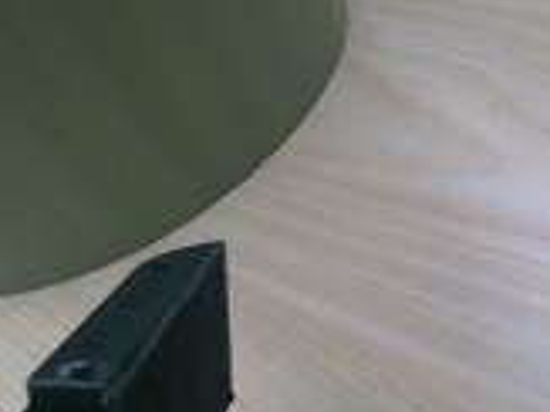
What's the depth to pixel (278, 302), in cm? No need to be exact.
16
How distant is pixel (393, 312) from pixel (133, 8), in cm? No need to be exact.
8
Find the depth of pixel (133, 8). Use cm. No need to be exact.
15
From where this photo was taken, how far away is pixel (450, 224), in cm? No need to be exact.
15
